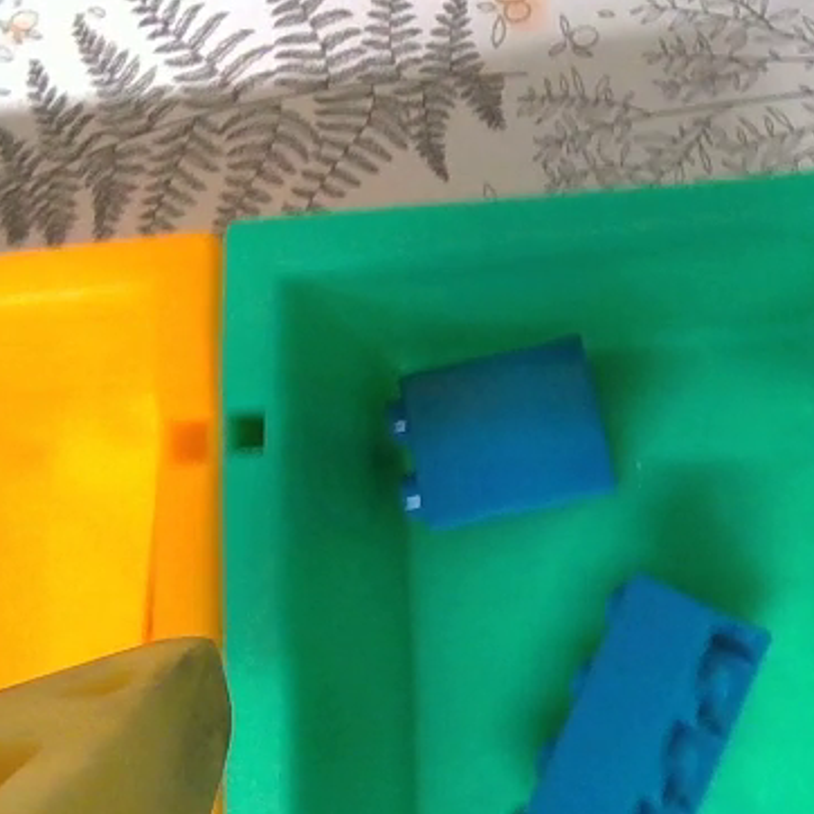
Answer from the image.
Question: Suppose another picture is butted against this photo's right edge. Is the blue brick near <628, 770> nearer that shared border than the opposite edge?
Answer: yes

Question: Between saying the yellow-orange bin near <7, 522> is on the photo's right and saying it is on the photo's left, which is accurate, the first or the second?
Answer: the second

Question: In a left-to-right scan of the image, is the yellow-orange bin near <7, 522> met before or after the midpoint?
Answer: before

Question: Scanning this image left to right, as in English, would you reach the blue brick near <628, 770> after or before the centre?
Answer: after

